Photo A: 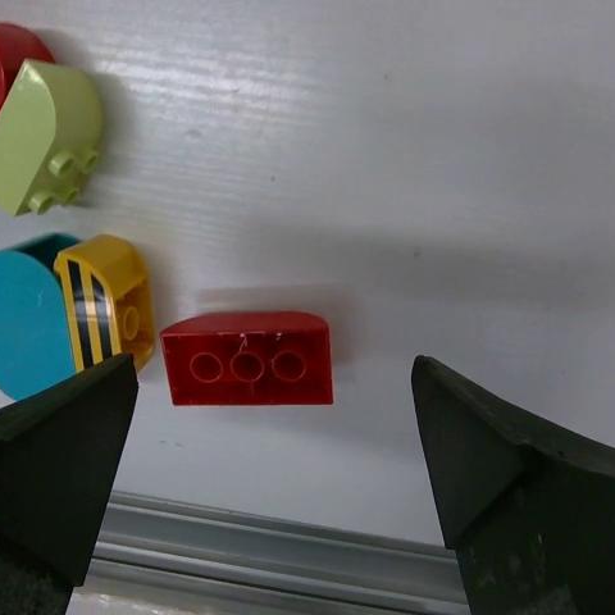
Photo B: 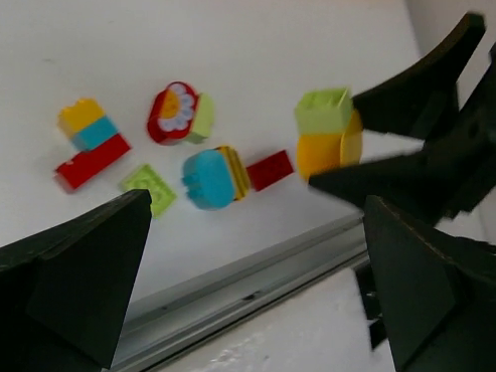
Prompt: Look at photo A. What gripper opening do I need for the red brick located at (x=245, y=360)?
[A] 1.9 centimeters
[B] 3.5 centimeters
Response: B

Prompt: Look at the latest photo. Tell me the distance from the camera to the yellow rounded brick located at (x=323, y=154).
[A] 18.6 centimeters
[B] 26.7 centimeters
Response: B

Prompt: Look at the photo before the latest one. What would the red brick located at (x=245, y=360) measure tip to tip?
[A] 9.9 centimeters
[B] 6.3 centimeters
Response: B

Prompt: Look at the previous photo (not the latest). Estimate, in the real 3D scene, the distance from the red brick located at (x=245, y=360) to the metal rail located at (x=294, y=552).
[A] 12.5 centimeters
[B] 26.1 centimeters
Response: A

